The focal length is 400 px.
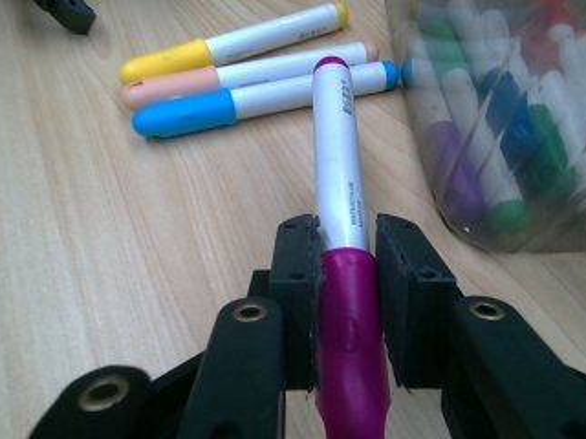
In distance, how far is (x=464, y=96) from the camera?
18.2 cm

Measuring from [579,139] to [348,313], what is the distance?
76 mm

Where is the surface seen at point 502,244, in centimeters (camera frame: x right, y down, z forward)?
(8.4, 1.0, 15.5)

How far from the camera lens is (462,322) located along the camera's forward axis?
0.212 ft

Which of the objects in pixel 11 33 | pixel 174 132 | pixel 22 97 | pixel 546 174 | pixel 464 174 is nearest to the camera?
pixel 546 174

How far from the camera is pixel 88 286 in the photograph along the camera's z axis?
0.157 metres

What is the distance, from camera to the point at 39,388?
13.8 cm

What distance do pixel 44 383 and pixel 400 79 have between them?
21.2 cm

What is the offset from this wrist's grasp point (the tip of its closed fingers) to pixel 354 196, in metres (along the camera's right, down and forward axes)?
(0.004, -0.013, 0.005)

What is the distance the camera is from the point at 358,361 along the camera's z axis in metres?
0.084

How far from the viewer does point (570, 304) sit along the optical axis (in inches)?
5.95

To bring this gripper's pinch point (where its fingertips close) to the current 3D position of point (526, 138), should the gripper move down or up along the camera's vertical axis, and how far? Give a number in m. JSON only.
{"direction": "up", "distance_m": 0.030}

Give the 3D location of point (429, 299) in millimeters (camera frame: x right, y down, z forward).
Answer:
(25, 15, 72)

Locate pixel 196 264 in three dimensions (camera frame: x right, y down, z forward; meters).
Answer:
(-0.038, 0.018, 0.162)

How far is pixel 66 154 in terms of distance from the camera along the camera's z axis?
0.192 meters

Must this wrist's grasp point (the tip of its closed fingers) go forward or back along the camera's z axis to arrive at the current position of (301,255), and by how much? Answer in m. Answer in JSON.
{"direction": "back", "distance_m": 0.029}

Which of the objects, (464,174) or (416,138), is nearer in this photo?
(464,174)

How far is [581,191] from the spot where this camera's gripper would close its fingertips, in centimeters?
7.3

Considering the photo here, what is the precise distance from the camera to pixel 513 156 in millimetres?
117

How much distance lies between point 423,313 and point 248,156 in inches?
5.32

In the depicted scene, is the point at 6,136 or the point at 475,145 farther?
the point at 6,136

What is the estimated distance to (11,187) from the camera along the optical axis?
0.596 ft

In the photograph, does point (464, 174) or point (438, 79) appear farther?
point (438, 79)

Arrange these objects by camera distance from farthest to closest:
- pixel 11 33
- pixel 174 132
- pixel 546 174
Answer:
pixel 11 33 → pixel 174 132 → pixel 546 174

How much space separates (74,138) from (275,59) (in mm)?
106

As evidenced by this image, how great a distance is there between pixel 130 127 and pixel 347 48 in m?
0.119

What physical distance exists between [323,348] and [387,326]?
0.015m
